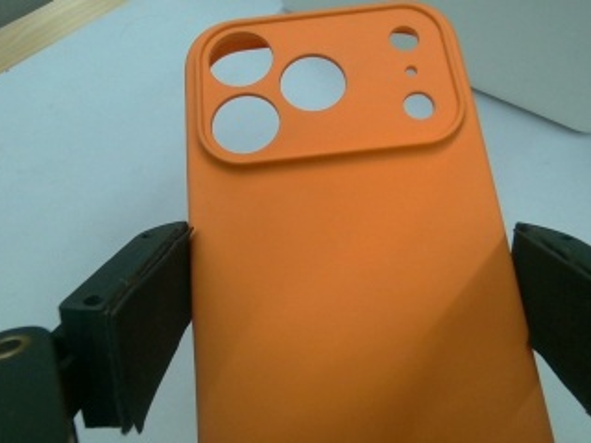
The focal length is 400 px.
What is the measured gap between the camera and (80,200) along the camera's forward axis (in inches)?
9.65

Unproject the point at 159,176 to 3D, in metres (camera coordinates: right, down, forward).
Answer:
(-0.084, -0.028, 0.252)

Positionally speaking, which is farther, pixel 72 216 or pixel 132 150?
pixel 132 150

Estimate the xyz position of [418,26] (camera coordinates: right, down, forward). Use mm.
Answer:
(31, -48, 98)

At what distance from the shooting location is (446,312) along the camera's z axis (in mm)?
81

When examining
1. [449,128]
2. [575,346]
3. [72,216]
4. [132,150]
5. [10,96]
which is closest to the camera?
[575,346]

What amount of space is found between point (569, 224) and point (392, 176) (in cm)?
18.9

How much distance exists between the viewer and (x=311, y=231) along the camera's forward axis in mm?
86

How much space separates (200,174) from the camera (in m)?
0.09

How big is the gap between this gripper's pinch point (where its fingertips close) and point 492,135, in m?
0.20

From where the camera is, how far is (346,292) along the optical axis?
83 millimetres

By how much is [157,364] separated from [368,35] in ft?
0.29

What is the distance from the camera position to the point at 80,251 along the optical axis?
227 millimetres

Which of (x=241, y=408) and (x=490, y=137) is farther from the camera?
(x=490, y=137)

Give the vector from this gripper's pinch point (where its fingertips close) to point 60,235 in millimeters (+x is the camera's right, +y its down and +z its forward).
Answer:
(-148, 0, 120)

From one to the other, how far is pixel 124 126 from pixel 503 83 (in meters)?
0.25

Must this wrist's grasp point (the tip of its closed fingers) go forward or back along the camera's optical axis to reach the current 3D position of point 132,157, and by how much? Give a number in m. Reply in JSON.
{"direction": "forward", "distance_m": 0.147}

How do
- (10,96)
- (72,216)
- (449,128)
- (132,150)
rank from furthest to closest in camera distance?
(10,96)
(132,150)
(72,216)
(449,128)

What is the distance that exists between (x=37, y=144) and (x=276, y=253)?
0.26m

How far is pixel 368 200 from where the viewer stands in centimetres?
8.8

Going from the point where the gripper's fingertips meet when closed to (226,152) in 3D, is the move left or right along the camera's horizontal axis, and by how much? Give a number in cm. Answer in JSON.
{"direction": "left", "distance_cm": 2.8}

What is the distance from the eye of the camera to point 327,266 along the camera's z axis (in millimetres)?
84

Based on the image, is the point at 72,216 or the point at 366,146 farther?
the point at 72,216

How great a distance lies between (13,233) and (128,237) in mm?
68

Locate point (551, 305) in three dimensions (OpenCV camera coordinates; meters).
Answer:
(0.048, 0.016, 0.073)

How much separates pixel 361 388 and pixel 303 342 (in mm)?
14

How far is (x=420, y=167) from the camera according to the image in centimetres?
8.9
